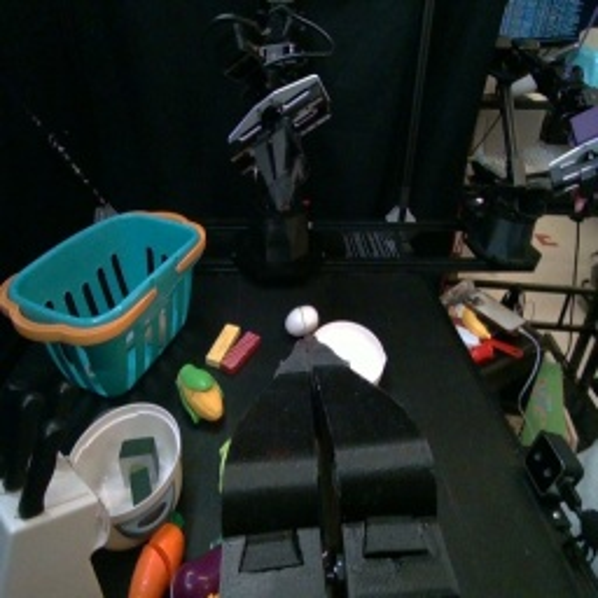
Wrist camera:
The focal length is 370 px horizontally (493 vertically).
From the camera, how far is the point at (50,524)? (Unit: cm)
I'd estimate 25.3 centimetres.
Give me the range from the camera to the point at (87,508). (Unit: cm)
Depth: 27.6 centimetres.
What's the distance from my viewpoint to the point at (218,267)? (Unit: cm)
I'd estimate 70.5 centimetres.
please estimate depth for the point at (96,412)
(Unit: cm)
46.8 centimetres from the camera.
